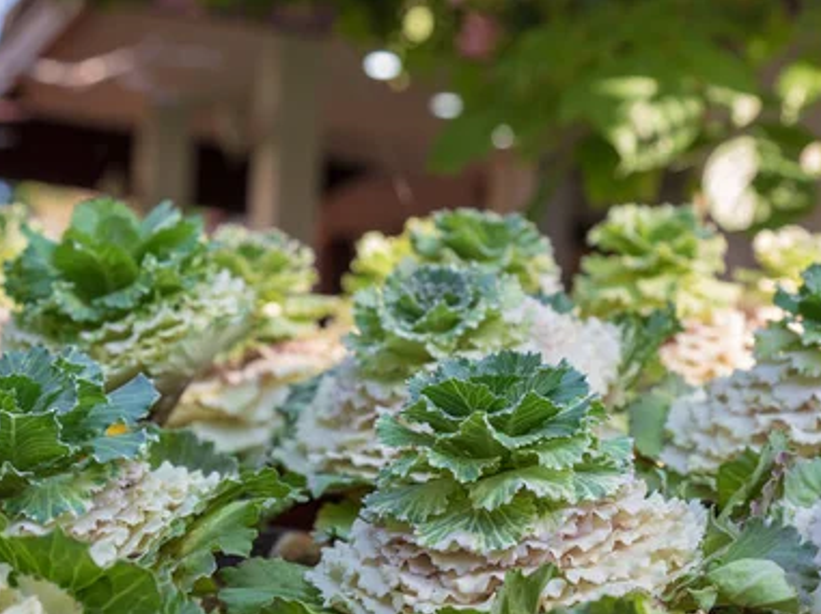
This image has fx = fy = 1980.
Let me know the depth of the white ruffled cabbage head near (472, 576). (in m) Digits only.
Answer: 1.079
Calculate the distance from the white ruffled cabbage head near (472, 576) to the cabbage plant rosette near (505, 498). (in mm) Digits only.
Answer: 47
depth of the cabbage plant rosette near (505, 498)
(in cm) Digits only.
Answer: 106.9
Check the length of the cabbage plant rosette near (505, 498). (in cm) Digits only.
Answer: 21.9
